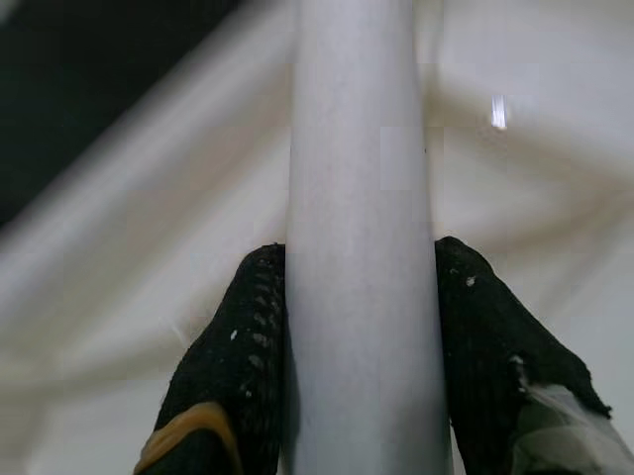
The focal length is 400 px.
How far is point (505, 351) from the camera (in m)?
0.058
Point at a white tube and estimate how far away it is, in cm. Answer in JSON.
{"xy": [369, 415], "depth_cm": 6.4}
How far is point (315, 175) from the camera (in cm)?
8.2
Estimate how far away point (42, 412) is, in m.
0.183
